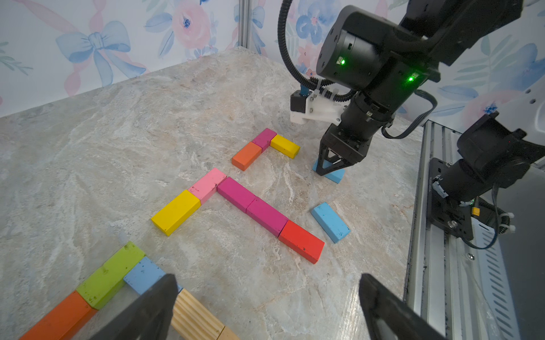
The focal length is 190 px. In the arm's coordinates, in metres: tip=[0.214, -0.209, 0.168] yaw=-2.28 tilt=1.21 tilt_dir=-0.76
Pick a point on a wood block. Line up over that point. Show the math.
Wood block: pixel (105, 282)
Where the gripper would land: (250, 324)
Gap right in the image ≈ -0.161 m
Gap up in the image ≈ 0.031 m
Image right, in the arm's axes = (cos(yaw), sin(yaw)) = (cos(-2.28), sin(-2.28)) = (-0.651, -0.759)
Image up, in the arm's axes = (-sin(yaw), cos(yaw)) = (0.759, -0.651)
Move = gap right × image right + gap up × image up = -0.161 × (-0.651, -0.759) + 0.031 × (0.759, -0.651) = (0.128, 0.102) m
Target = tip + move = (0.214, -0.209) + (0.128, 0.102) = (0.342, -0.107) m
Length of the move = √(0.128² + 0.102²) = 0.164 m
Lined up before the move (within 0.02 m)? 0.164 ≥ 0.02, so no
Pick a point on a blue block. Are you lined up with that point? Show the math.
Blue block: pixel (328, 218)
Where the gripper would land: (250, 324)
Gap right in the image ≈ 0.114 m
Gap up in the image ≈ 0.125 m
Image right, in the arm's axes = (cos(yaw), sin(yaw)) = (cos(-2.28), sin(-2.28)) = (-0.651, -0.759)
Image up, in the arm's axes = (-sin(yaw), cos(yaw)) = (0.759, -0.651)
Move = gap right × image right + gap up × image up = 0.114 × (-0.651, -0.759) + 0.125 × (0.759, -0.651) = (0.021, -0.168) m
Target = tip + move = (0.214, -0.209) + (0.021, -0.168) = (0.235, -0.377) m
Length of the move = √(0.021² + (-0.168)²) = 0.169 m
Lined up (within 0.02 m)? 0.169 ≥ 0.02, so no
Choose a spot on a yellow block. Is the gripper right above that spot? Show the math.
Yellow block: pixel (171, 216)
Where the gripper would land: (250, 324)
Gap right in the image ≈ -0.117 m
Gap up in the image ≈ 0.110 m
Image right, in the arm's axes = (cos(yaw), sin(yaw)) = (cos(-2.28), sin(-2.28)) = (-0.651, -0.759)
Image up, in the arm's axes = (-sin(yaw), cos(yaw)) = (0.759, -0.651)
Move = gap right × image right + gap up × image up = -0.117 × (-0.651, -0.759) + 0.110 × (0.759, -0.651) = (0.160, 0.017) m
Target = tip + move = (0.214, -0.209) + (0.160, 0.017) = (0.374, -0.192) m
Length of the move = √(0.160² + 0.017²) = 0.161 m
Lined up (within 0.02 m)? 0.161 ≥ 0.02, so no
